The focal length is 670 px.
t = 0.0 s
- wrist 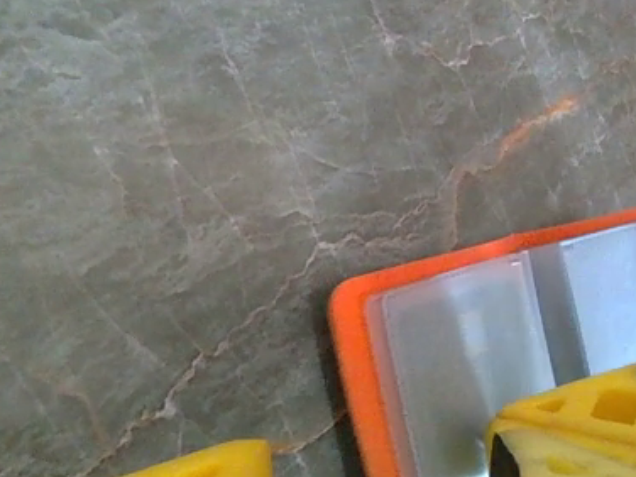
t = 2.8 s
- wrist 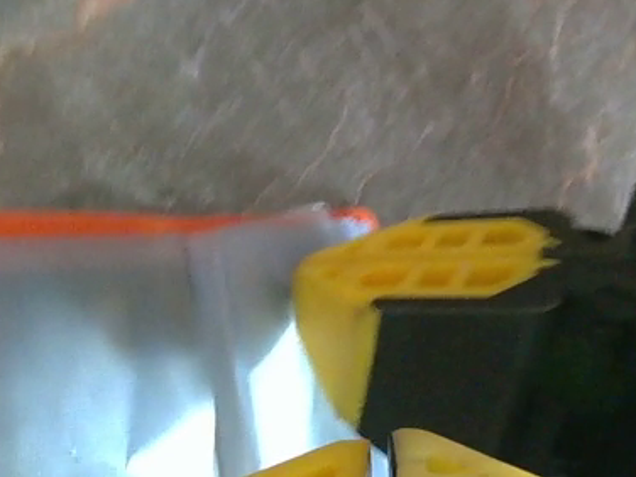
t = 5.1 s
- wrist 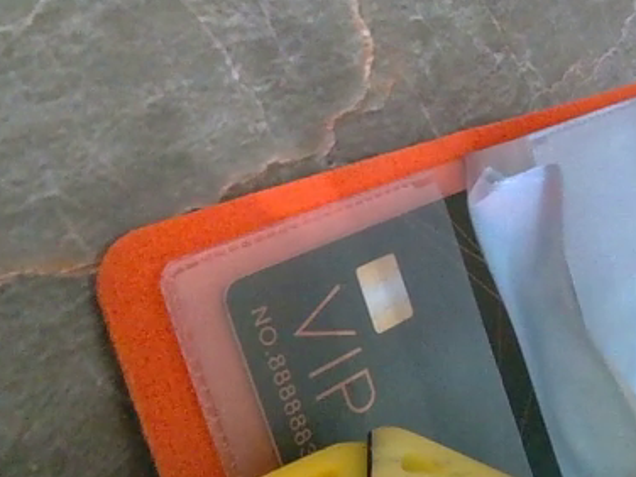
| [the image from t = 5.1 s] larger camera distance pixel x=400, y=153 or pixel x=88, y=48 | pixel x=400, y=153 |
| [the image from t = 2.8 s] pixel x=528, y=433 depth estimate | 13.7 cm |
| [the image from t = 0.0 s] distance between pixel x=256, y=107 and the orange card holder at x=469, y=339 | 7.5 cm |
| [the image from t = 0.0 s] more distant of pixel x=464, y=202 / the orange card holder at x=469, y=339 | pixel x=464, y=202 |
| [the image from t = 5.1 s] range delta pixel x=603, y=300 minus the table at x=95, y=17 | 4.4 cm |
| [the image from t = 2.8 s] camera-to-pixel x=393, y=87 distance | 22.6 cm |
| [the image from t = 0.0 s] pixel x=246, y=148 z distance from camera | 14.6 cm |
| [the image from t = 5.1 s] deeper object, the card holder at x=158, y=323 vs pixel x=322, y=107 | pixel x=322, y=107 |
